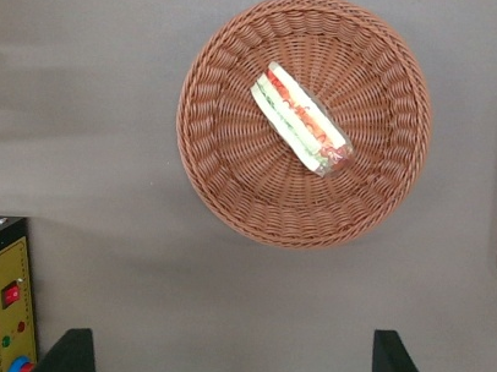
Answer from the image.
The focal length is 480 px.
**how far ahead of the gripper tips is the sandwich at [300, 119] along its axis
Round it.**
36 cm

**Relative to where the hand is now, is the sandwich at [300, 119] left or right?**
right

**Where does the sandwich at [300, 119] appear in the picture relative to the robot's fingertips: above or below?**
above

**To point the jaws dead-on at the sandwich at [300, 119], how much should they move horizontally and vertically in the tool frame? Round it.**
4 cm to the right; 6 cm up

